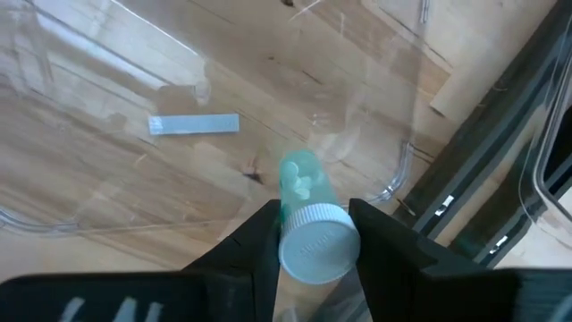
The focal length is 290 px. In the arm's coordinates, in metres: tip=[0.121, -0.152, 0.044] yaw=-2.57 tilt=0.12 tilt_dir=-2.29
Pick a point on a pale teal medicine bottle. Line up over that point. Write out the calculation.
Pale teal medicine bottle: pixel (302, 182)
Going straight down, the gripper lands at: (320, 209)
Offset right in the image ≈ -0.006 m
Offset up in the image ≈ 0.010 m
Image right, in the arm's axes = (cos(yaw), sin(yaw)) = (cos(-2.57), sin(-2.57)) = (-0.841, -0.541)
Image up, in the arm's axes = (-sin(yaw), cos(yaw)) = (0.541, -0.841)
Move = offset right * image right + offset up * image up = -0.006 * (-0.841, -0.541) + 0.010 * (0.541, -0.841) = (0.010, -0.005) m
Goal = tip + move = (0.121, -0.152) + (0.010, -0.005) = (0.131, -0.157) m
Distance to move = sqrt(0.010^2 + (-0.005)^2) = 0.011 m
Lined up before the move (within 0.02 m)? 0.011 < 0.02, so yes
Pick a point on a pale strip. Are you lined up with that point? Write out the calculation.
Pale strip: pixel (194, 124)
Going straight down, the gripper lands at: (320, 209)
Offset right in the image ≈ -0.055 m
Offset up in the image ≈ 0.022 m
Image right, in the arm's axes = (cos(yaw), sin(yaw)) = (cos(-2.57), sin(-2.57)) = (-0.841, -0.541)
Image up, in the arm's axes = (-sin(yaw), cos(yaw)) = (0.541, -0.841)
Move = offset right * image right + offset up * image up = -0.055 * (-0.841, -0.541) + 0.022 * (0.541, -0.841) = (0.058, 0.011) m
Goal = tip + move = (0.121, -0.152) + (0.058, 0.011) = (0.179, -0.141) m
Distance to move = sqrt(0.058^2 + 0.011^2) = 0.059 m
Lined up (within 0.02 m)? 0.059 >= 0.02, so no
